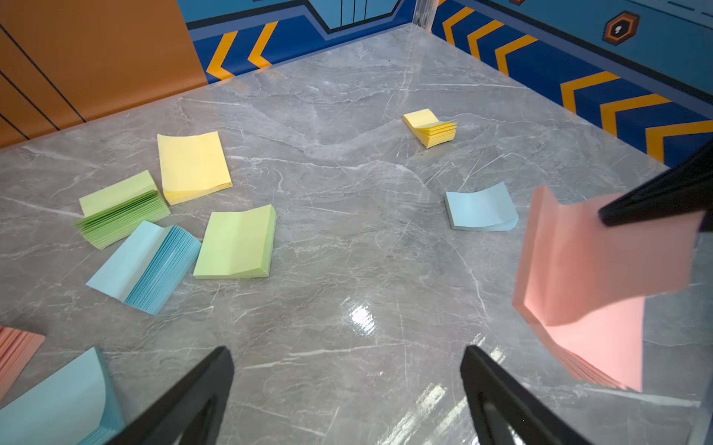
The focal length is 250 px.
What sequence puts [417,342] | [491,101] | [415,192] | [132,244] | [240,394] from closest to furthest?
1. [240,394]
2. [417,342]
3. [132,244]
4. [415,192]
5. [491,101]

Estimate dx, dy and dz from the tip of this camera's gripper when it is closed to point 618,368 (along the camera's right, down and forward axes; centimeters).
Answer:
(13.4, 2.0, 2.9)

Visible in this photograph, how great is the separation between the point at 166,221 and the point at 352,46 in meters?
0.51

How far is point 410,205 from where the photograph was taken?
338mm

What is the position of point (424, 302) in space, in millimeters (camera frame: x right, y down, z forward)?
(81, 85, 269)

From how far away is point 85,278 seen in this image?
0.26 m

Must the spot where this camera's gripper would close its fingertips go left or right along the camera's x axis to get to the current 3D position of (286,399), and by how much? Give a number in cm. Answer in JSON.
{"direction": "left", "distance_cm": 5.4}

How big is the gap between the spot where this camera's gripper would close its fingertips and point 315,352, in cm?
16.1

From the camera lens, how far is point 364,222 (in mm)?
318

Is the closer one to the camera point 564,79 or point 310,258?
point 310,258

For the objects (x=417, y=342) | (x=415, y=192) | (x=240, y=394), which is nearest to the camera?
(x=240, y=394)

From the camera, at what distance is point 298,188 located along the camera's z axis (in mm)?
340

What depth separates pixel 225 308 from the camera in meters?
0.25

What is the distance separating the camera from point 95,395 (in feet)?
0.66

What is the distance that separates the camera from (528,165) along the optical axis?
0.39 m

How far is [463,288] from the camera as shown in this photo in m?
0.28

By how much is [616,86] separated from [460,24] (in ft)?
1.20

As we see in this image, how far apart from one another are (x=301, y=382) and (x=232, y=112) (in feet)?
1.28

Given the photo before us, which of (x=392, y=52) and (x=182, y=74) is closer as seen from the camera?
(x=182, y=74)

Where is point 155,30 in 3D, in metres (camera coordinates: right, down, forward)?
(-0.303, -0.276, 0.391)

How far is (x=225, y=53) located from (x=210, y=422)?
0.56 metres

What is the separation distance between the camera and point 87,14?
1.112ft

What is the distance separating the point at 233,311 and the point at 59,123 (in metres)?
0.43

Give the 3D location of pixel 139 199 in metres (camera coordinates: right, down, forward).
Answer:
(-0.235, -0.020, 0.280)

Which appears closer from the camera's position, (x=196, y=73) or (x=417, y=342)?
(x=417, y=342)

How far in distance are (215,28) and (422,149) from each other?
0.41 metres

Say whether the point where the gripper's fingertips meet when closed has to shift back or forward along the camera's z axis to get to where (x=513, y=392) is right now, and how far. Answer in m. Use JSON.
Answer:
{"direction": "back", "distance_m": 0.022}
